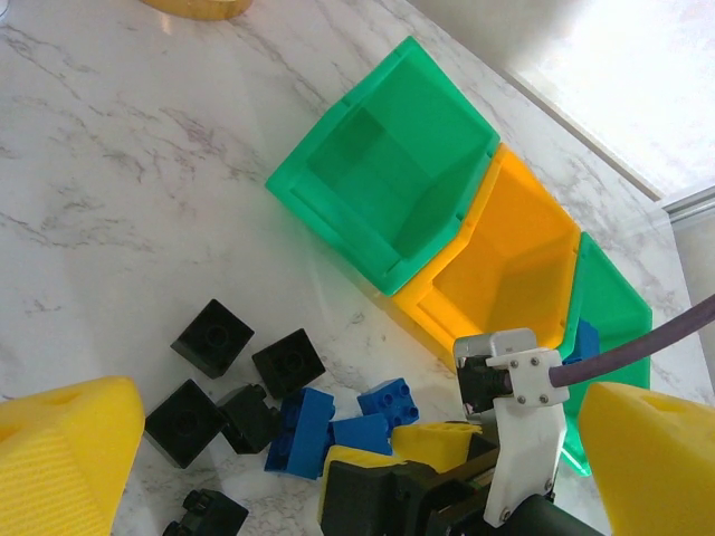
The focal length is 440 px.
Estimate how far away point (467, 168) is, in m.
0.37
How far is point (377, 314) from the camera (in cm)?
34.5
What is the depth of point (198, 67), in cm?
33.0
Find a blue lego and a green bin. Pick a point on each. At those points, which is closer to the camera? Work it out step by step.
Blue lego: pixel (296, 452), depth ≈ 24.0 cm
Green bin: pixel (383, 178), depth ≈ 39.9 cm
Depths: 24.0 < 39.9
Answer: blue lego
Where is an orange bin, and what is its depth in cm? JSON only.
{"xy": [503, 276], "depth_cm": 44.6}
